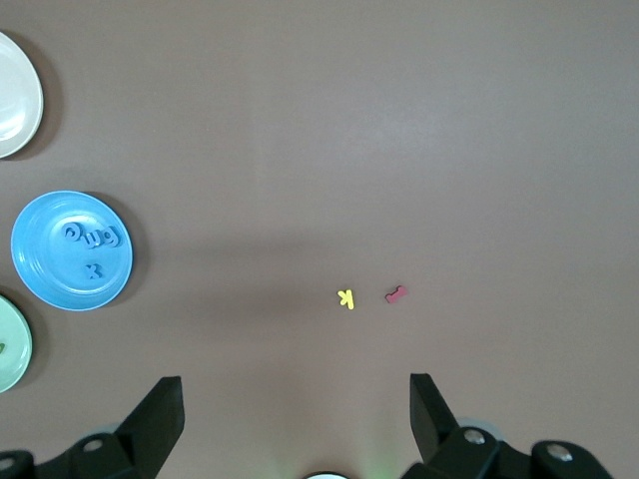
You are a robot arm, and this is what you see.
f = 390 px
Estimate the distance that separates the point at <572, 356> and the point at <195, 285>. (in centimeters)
64.9
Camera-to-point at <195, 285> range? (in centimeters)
64.9
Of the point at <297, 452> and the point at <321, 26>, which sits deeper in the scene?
point at <297, 452>
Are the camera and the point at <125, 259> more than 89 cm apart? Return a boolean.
false
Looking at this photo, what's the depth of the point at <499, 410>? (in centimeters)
66.9
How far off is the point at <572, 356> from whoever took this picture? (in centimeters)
64.8
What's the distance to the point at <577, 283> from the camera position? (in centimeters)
62.8
